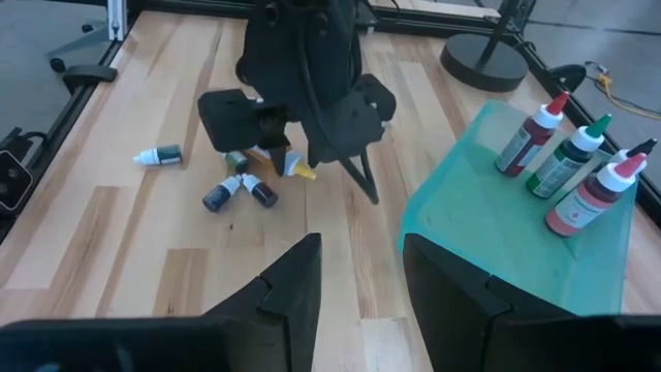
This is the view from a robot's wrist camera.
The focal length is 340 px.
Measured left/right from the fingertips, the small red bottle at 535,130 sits 23 cm right.
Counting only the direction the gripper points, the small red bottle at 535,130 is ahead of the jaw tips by 29 cm.
